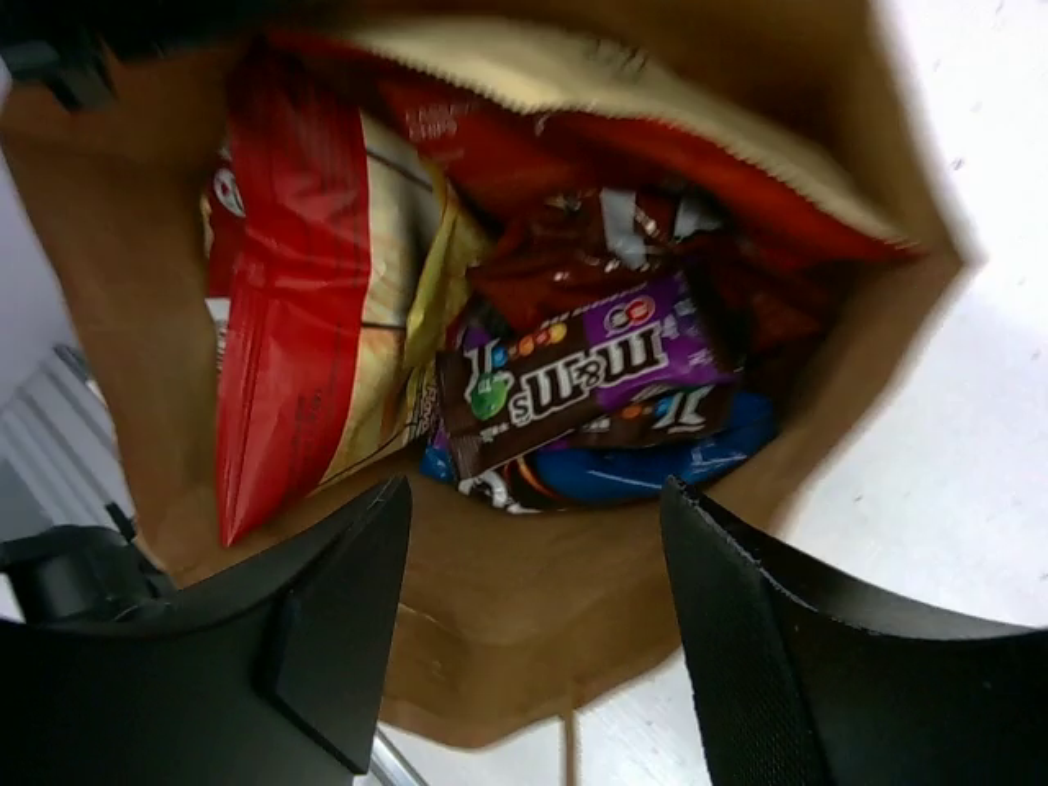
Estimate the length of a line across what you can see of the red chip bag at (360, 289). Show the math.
Physical size ~ 9.5 cm
Edge pixels: (210, 297), (463, 284)
Size in the image = sqrt((463 - 210)**2 + (297 - 284)**2) = 253 px
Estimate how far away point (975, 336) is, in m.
0.389
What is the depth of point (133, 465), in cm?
20.8
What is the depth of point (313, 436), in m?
0.219
